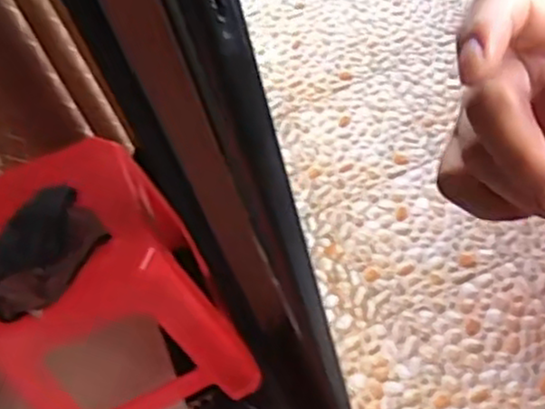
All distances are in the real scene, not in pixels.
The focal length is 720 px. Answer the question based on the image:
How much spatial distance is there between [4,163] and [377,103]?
880 mm

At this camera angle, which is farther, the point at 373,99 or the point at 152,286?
the point at 373,99

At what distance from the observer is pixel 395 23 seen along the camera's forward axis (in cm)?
193.5

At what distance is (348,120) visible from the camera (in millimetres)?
1754

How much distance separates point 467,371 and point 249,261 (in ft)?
1.72

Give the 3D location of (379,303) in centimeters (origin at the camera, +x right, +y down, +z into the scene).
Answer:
(22.3, 20.5, 147.0)

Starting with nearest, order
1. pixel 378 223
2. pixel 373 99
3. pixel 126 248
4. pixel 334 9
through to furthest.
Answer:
pixel 126 248
pixel 378 223
pixel 373 99
pixel 334 9

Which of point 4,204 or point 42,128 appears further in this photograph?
point 42,128

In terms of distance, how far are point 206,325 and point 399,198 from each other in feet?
1.96

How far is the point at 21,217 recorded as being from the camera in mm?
1063

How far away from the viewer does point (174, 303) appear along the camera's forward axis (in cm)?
113.8

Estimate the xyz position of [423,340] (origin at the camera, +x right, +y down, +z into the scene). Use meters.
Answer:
(0.300, 0.271, 1.406)

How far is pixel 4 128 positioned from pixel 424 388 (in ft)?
3.04

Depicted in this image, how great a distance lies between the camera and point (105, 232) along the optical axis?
107.0 cm

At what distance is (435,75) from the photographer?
1790 mm

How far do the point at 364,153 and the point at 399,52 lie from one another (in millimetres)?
349

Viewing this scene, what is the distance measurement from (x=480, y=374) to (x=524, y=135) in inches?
48.04

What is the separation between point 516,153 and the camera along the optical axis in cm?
22.6

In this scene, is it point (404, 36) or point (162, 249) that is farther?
point (404, 36)

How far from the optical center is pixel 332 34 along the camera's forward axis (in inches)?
77.42

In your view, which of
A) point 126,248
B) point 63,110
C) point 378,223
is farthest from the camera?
point 378,223

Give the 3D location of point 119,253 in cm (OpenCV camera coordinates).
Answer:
(-22.3, 7.2, 105.8)

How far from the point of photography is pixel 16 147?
1391mm
